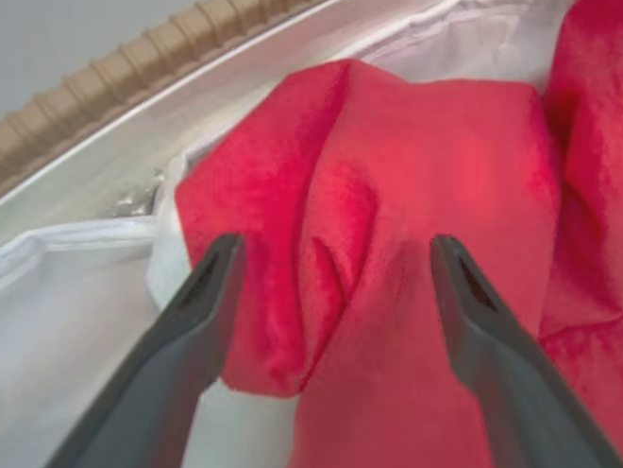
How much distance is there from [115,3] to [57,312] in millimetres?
190

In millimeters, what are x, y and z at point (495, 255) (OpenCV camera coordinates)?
(50, 6, 122)

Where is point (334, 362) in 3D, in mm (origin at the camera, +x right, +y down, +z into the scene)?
(6, 29, 106)

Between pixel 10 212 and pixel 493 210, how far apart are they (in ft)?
0.398

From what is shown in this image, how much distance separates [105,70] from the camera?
3.95 inches

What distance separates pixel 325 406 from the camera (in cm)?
11.2

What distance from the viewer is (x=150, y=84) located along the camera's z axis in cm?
10.9

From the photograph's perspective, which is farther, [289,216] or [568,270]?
[568,270]

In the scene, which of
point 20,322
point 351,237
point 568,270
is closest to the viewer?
point 351,237

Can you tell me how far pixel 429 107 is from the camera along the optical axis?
0.423ft

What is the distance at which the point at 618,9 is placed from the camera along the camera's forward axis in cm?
12.5

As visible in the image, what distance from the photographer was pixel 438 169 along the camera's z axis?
118 mm

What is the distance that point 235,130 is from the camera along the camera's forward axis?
0.411 feet

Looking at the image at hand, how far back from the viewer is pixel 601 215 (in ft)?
0.439

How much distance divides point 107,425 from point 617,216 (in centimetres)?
14.3

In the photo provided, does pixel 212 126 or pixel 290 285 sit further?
pixel 212 126

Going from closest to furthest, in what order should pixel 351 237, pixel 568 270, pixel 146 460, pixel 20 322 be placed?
1. pixel 146 460
2. pixel 351 237
3. pixel 20 322
4. pixel 568 270

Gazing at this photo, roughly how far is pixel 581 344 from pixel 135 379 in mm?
143

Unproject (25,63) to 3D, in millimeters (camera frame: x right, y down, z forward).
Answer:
(-148, -89, 237)

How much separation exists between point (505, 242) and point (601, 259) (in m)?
0.040

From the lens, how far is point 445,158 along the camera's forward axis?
0.398 ft

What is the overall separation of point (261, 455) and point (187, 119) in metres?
0.135
